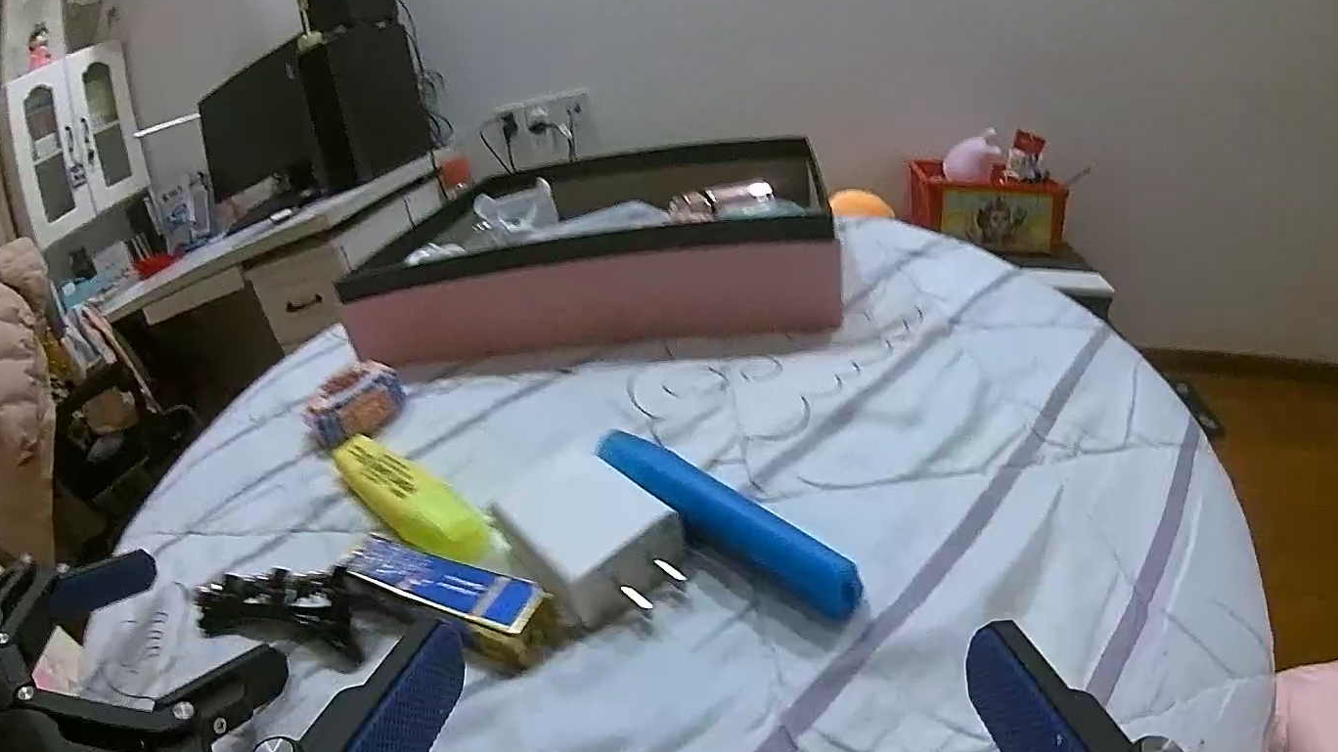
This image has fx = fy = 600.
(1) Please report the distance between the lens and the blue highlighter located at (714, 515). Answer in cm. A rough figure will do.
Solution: 17
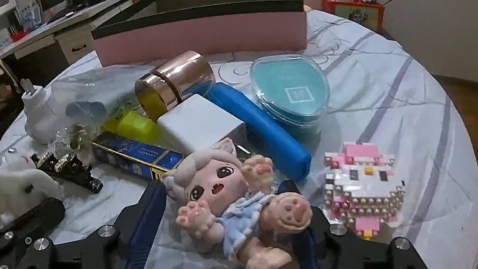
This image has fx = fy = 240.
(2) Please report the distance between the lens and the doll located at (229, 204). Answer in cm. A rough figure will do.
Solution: 9
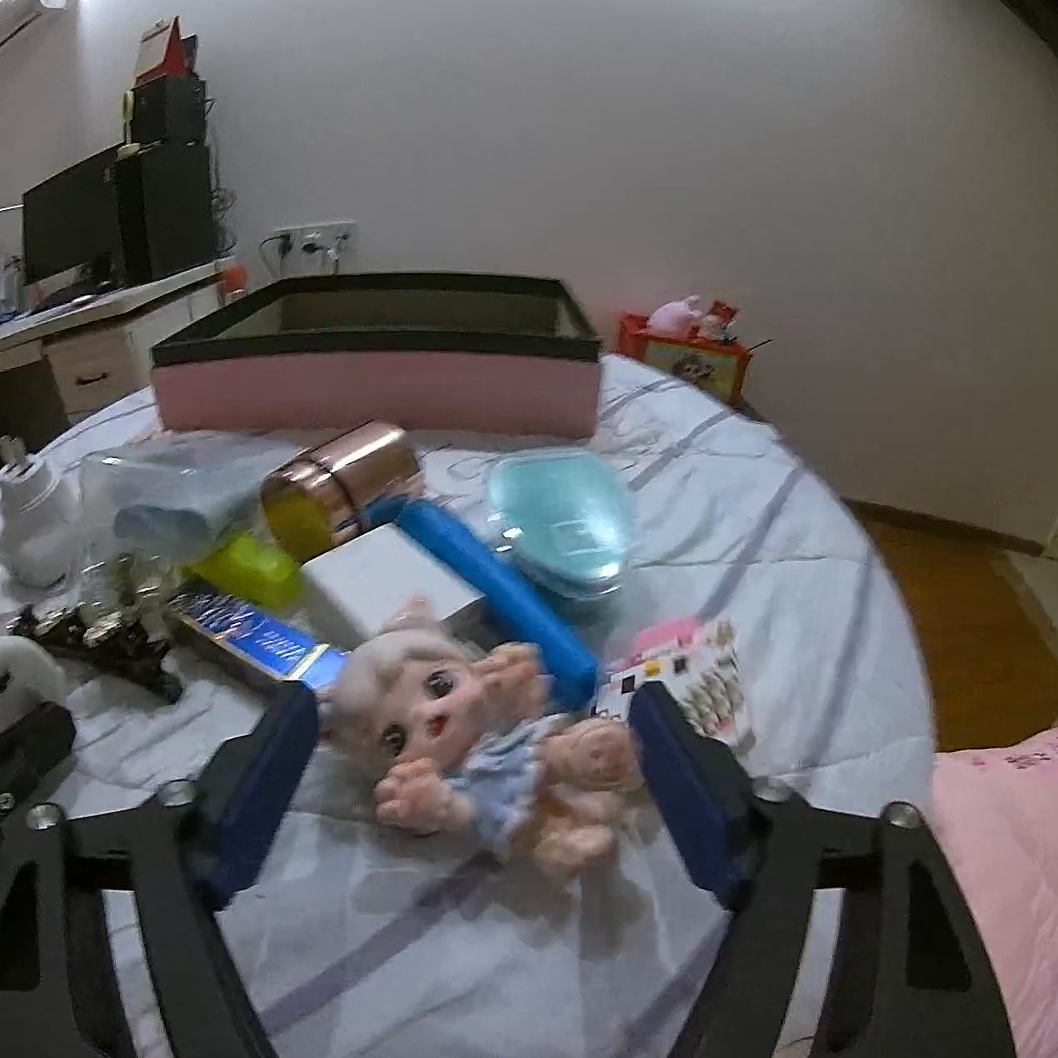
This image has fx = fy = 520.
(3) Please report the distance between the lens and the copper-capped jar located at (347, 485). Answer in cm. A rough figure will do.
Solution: 18
